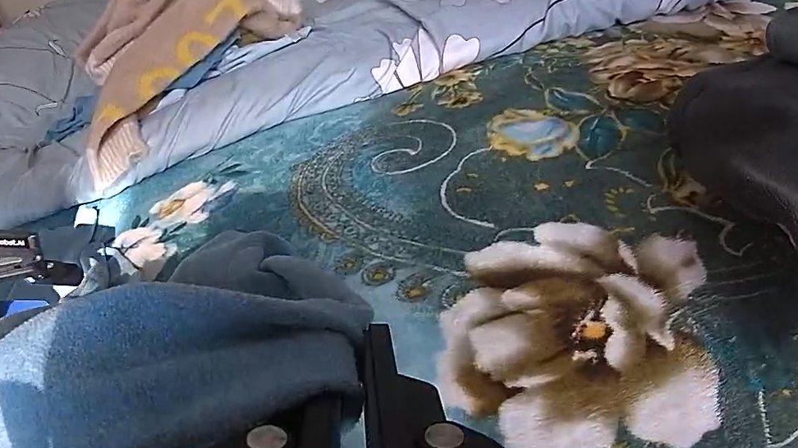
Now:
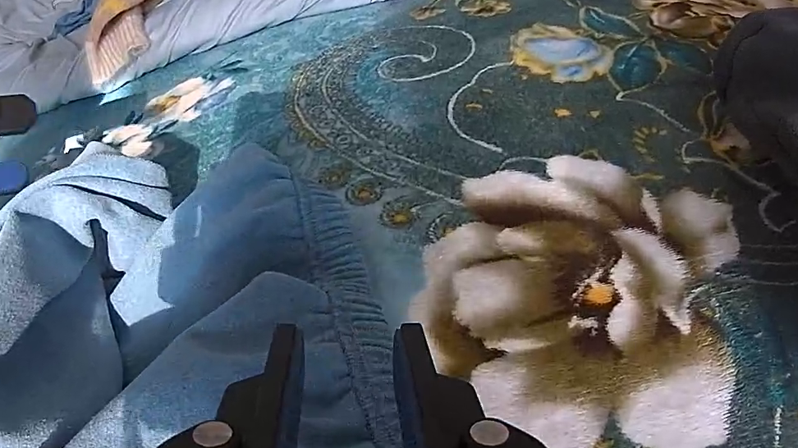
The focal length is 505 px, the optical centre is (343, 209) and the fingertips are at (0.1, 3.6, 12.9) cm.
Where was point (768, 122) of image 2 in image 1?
[716, 167]
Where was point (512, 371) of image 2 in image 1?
[532, 402]
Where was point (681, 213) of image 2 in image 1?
[653, 255]
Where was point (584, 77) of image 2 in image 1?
[556, 153]
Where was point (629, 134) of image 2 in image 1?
[600, 197]
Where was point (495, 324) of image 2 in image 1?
[511, 367]
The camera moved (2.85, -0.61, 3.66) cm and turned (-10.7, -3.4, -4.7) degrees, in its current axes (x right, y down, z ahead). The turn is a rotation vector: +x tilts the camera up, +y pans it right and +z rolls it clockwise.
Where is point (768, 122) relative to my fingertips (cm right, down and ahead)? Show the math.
In image 1: (716, 167)
Lens distortion: too large to triangulate
Estimated depth ≈ 14.5 cm
Right of the camera ≈ 16.9 cm
Down from the camera ≈ -3.5 cm
From the fingertips = (right, down, depth) − fingertips = (16.9, -3.5, 14.5) − (0.1, 3.6, 12.9) = (16.8, -7.1, 1.6) cm
Between the fingers? no
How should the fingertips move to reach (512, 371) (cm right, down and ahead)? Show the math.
In image 1: (532, 402)
Lens distortion: too large to triangulate
Estimated depth ≈ 18.1 cm
Right of the camera ≈ 6.6 cm
Down from the camera ≈ 6.3 cm
From the fingertips = (right, down, depth) − fingertips = (6.6, 6.3, 18.1) − (0.1, 3.6, 12.9) = (6.5, 2.7, 5.2) cm
Between the fingers? no
